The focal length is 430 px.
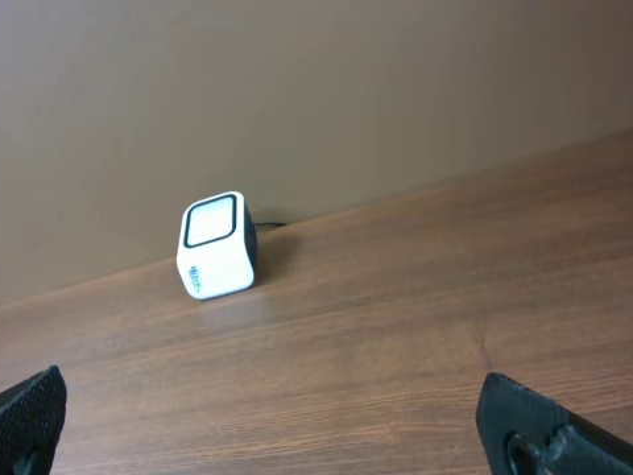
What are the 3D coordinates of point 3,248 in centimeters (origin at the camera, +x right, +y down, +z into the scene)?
(-52.7, 1.9, 66.5)

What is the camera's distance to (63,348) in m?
0.516

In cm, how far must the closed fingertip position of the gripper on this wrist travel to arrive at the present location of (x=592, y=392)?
26.8

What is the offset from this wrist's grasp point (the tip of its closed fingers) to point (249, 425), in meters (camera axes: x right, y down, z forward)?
(-0.042, 0.113, 0.238)

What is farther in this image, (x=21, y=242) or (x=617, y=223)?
(x=21, y=242)

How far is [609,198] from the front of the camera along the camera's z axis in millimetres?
462

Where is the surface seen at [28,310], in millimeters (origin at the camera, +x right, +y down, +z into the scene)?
(-478, 122, 660)

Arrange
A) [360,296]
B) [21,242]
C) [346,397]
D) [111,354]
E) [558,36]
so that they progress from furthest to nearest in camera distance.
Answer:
1. [21,242]
2. [558,36]
3. [111,354]
4. [360,296]
5. [346,397]

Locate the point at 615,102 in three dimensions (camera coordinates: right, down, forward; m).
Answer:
(0.371, -0.169, 0.572)

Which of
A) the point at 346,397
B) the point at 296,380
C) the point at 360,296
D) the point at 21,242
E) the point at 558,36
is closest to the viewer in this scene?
the point at 346,397

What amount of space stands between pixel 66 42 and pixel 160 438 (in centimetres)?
49.5

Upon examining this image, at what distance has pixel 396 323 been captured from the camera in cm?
38.8

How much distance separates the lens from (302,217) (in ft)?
2.115

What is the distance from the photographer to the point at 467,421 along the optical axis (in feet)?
0.944

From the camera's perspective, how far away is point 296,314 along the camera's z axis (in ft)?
1.447

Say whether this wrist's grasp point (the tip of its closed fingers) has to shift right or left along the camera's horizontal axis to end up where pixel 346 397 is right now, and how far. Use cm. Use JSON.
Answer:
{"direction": "right", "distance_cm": 3.2}

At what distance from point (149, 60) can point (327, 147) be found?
26.1 centimetres

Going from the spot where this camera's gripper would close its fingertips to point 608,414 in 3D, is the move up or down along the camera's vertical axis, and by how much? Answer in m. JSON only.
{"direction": "down", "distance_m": 0.070}

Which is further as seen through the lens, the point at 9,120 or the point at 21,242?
the point at 21,242

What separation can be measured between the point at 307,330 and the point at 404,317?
9.1 cm

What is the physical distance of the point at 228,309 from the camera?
488 millimetres

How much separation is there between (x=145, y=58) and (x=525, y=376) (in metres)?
0.539

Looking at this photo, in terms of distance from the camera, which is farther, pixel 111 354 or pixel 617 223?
pixel 111 354

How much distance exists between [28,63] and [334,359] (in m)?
0.547

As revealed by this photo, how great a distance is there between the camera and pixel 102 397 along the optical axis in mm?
410

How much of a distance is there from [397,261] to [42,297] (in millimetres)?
601

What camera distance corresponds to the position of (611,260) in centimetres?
38.2
